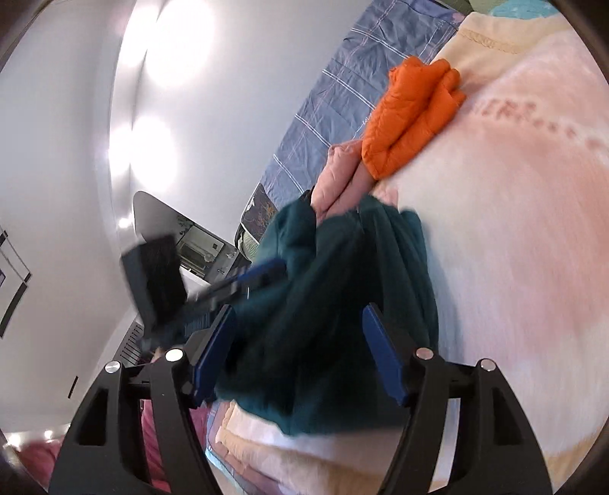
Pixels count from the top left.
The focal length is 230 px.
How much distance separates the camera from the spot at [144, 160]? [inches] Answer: 68.4 in.
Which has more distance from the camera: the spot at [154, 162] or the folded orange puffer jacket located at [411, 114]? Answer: The spot at [154, 162].
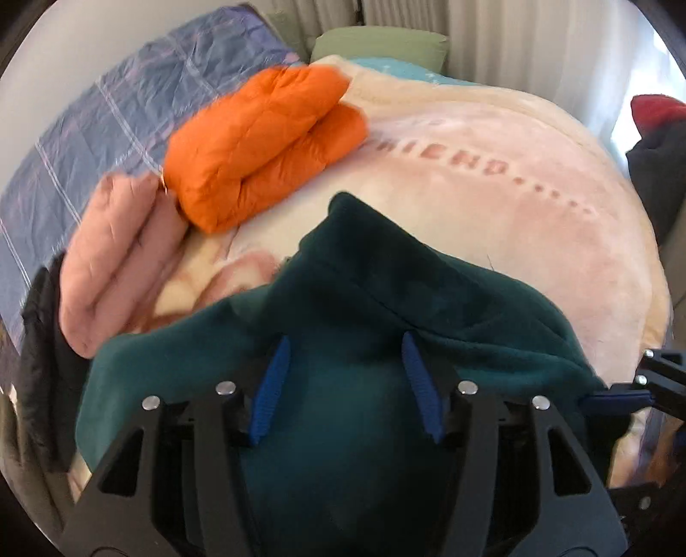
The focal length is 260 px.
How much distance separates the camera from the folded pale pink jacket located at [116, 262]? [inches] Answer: 7.5 in.
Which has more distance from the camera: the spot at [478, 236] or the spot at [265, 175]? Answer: The spot at [265, 175].
